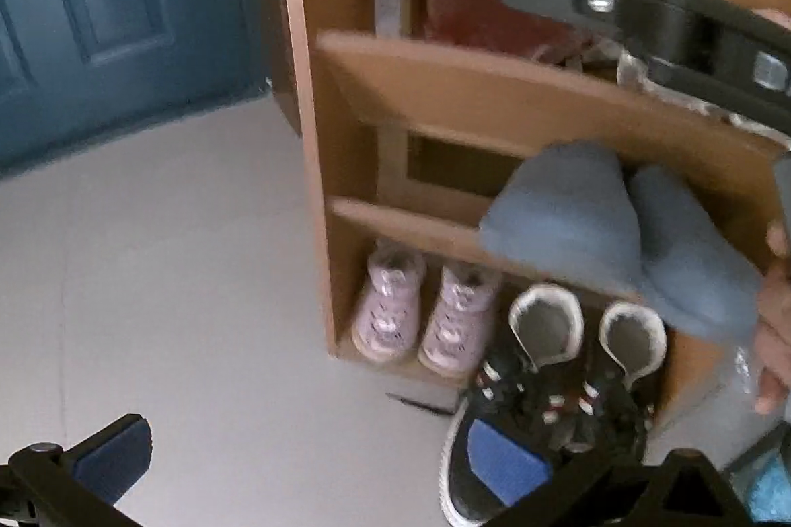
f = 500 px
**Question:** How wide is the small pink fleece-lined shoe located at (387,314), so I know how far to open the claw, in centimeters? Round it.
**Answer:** 7 cm

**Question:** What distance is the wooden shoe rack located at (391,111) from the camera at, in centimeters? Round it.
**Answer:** 42 cm

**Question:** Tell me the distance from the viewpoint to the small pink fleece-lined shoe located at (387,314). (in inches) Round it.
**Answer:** 22 in

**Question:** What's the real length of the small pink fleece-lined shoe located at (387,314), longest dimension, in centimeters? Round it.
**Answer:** 13 cm

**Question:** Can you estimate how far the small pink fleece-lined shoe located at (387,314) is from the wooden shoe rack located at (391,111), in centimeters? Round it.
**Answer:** 23 cm

